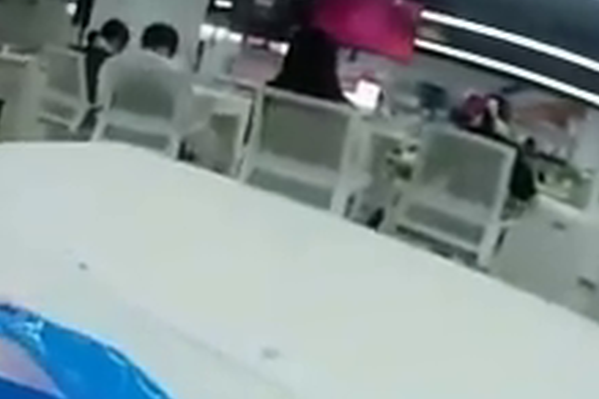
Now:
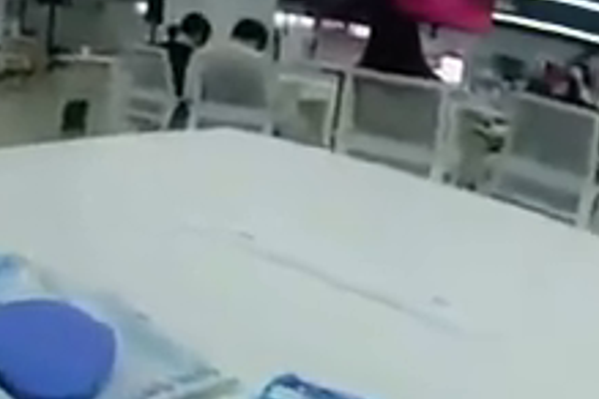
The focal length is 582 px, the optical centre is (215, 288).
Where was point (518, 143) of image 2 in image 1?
[427, 173]
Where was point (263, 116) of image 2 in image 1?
[171, 128]
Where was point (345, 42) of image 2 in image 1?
[263, 59]
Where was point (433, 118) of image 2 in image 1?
[339, 144]
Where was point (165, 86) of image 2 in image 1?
[78, 90]
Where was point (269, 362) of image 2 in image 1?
out of view
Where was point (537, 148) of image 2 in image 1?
[446, 179]
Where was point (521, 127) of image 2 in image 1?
[431, 157]
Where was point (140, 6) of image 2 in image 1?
[70, 8]
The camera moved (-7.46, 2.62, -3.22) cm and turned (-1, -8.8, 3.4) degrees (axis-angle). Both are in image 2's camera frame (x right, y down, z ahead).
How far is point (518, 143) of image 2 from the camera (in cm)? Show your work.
Same point in image 1: (427, 173)
Lens distortion: too large to triangulate
Estimated depth ≈ 241.2 cm
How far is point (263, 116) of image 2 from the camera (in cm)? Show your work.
Same point in image 1: (171, 128)
Lens distortion: too large to triangulate
Estimated depth ≈ 301.3 cm
